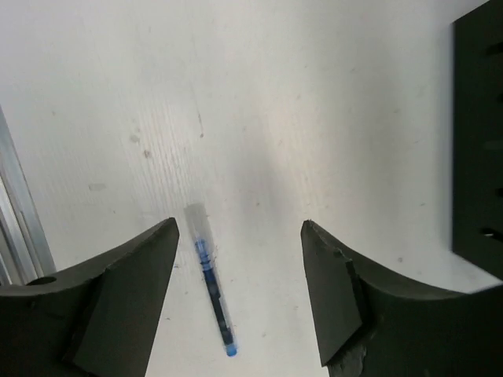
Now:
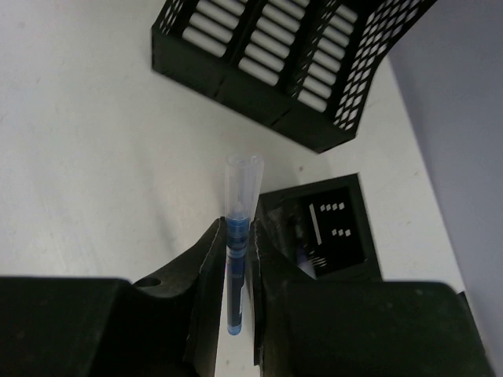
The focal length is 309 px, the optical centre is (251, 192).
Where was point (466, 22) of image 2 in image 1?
out of view
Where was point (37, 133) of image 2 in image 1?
out of view
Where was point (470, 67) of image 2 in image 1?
out of view
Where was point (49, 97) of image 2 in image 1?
out of view
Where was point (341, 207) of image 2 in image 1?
out of view
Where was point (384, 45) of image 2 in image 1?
out of view
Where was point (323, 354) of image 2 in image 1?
on the gripper
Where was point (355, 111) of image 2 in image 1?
out of view
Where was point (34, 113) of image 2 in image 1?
out of view
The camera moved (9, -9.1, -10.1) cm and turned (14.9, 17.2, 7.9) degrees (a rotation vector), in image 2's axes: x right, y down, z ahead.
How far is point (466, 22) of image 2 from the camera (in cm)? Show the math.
Match in image 1: out of view, so can't triangulate
Depth ≈ 39.7 cm
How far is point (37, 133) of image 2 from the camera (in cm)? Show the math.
Match in image 1: out of view, so can't triangulate
Depth ≈ 34.0 cm
